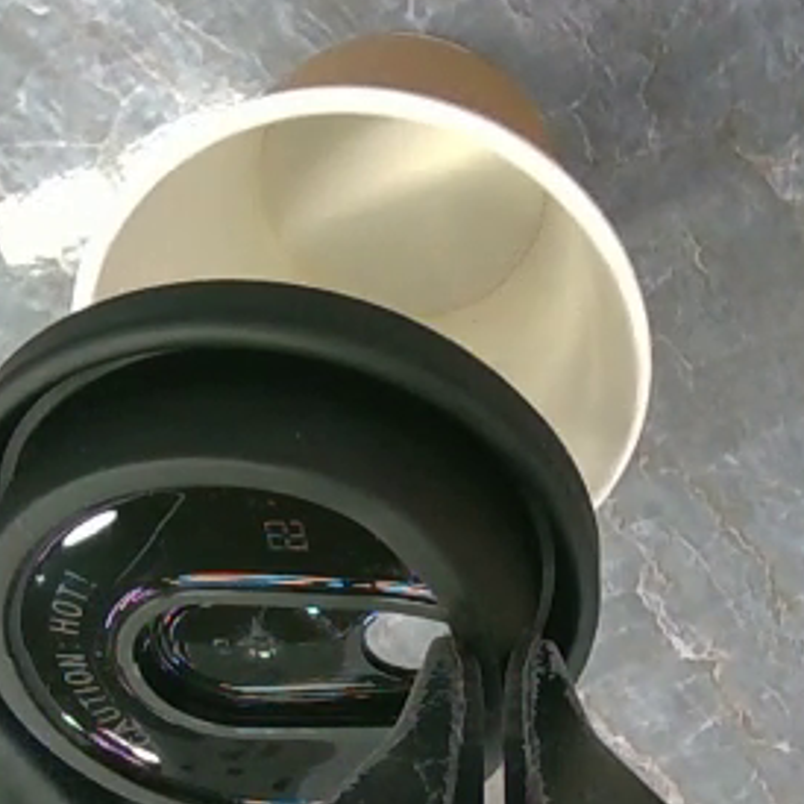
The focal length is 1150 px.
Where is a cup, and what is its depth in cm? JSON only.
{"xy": [391, 177], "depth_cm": 25.3}
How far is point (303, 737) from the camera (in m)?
0.152
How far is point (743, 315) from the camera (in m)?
0.273
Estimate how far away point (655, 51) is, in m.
0.237
